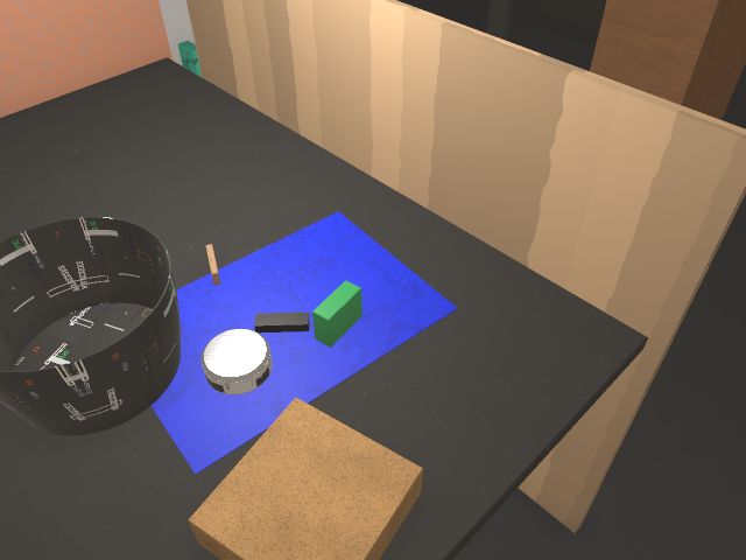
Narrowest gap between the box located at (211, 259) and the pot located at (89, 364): 8.1 centimetres
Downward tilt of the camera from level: 44°
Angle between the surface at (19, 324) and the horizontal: 80°
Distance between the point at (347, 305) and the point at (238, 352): 15.2 centimetres
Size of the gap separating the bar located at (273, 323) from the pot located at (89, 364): 9.5 centimetres
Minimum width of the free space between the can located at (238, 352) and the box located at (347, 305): 6.4 centimetres
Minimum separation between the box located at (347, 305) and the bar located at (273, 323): 1.6 centimetres
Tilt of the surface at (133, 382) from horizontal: 82°
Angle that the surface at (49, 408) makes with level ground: 82°
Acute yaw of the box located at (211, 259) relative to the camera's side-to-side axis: 72°
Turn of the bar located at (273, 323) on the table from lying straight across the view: 2°
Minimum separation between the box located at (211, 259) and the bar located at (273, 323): 9.4 centimetres
